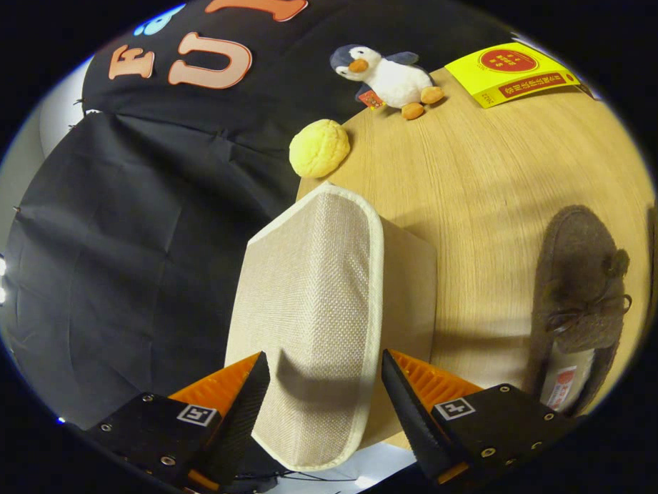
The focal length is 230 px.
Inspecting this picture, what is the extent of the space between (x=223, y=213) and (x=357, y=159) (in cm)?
64.3

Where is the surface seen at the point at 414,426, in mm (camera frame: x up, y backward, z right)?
(-88, -67, 39)

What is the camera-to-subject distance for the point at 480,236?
0.791ft

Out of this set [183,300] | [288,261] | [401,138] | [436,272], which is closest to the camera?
[288,261]

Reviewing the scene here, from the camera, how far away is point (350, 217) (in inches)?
6.94

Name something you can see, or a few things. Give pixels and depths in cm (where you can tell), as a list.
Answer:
- plush penguin (389, 75)
- brown felt shoe (577, 293)
- wooden table (485, 179): 24.7 cm
- beige woven storage box (411, 293): 21.4 cm
- yellow bumpy ball (318, 146): 49.4 cm
- yellow booklet (514, 72)

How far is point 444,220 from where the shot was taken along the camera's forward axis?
29.2 centimetres

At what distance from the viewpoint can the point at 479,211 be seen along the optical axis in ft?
0.82

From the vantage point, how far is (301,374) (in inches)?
4.90

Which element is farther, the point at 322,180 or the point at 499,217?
the point at 322,180

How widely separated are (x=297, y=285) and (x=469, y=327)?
20.1cm

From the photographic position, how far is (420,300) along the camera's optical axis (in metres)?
0.23

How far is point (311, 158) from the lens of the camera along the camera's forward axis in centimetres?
51.2

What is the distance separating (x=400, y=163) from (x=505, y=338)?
36.0 cm

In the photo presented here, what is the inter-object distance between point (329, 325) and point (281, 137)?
103.0 cm

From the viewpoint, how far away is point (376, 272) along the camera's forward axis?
0.522ft

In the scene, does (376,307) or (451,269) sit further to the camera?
(451,269)

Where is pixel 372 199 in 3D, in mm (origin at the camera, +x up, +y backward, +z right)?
(104, -430, 82)
